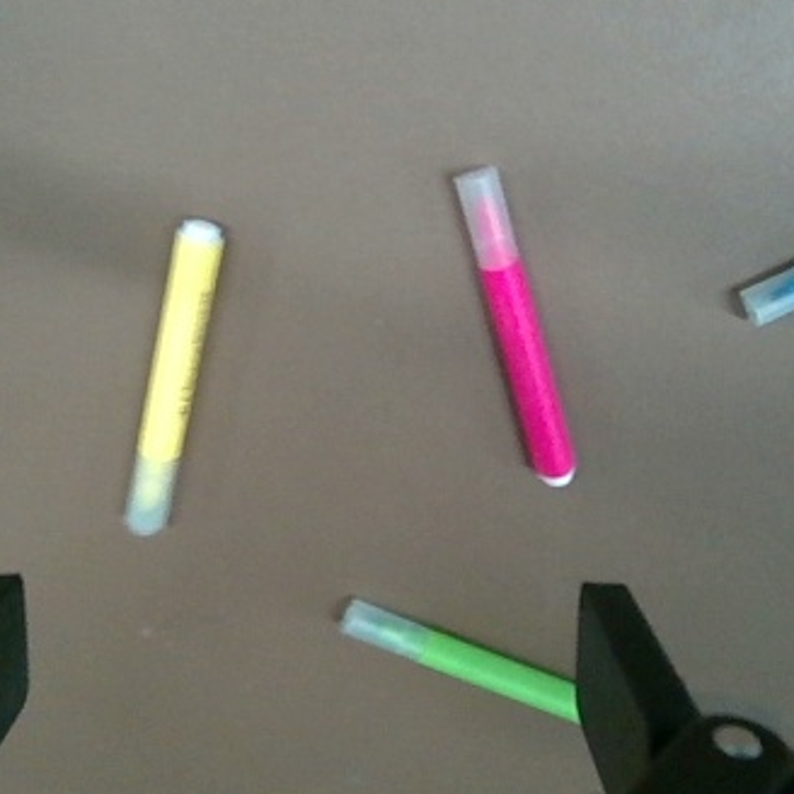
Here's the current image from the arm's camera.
how much up/down does the arm need to go, in the gripper's frame, to face the pink marker straight on
[centimeters] -> About 4.9 cm up.
What's the remaining forward stroke to the pink marker, in centimeters? -> Estimated 19.0 cm.
Gripper needs to go left or right to reach the pink marker? -> Right!
